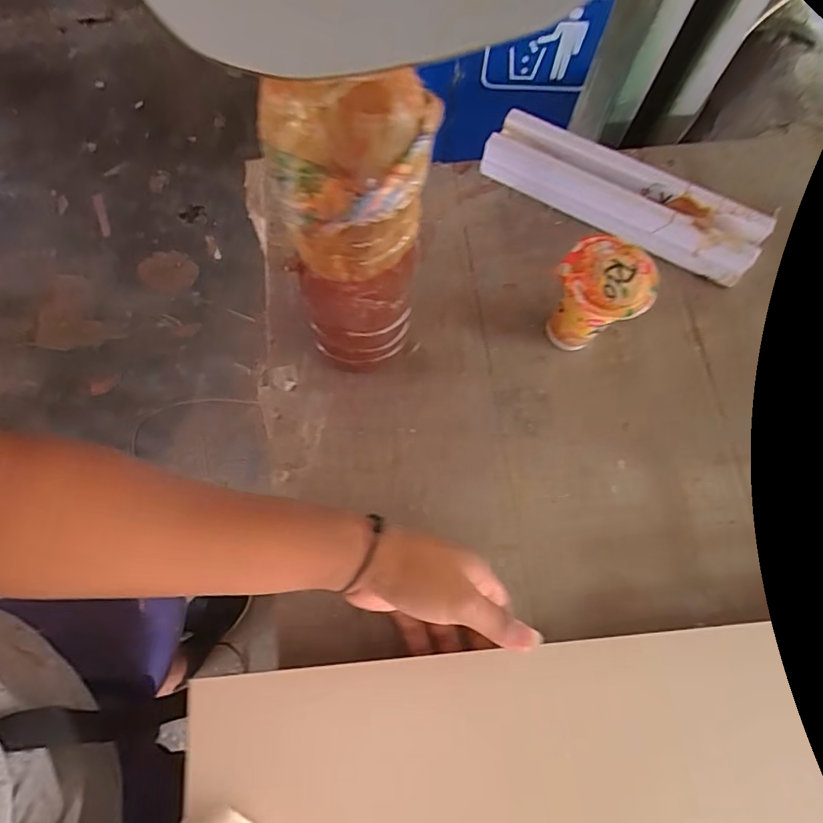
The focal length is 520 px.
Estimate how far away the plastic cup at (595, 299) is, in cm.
43.8
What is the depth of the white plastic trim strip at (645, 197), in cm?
50.5
